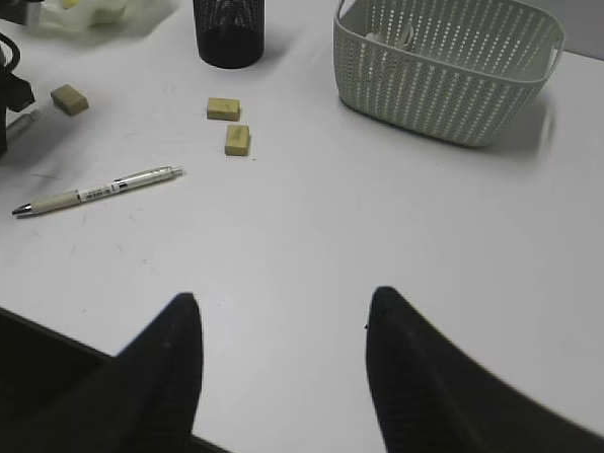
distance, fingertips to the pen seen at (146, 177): 0.354 meters
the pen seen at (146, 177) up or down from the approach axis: down
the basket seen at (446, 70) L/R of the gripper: right
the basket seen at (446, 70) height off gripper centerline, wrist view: up by 0.015 meters
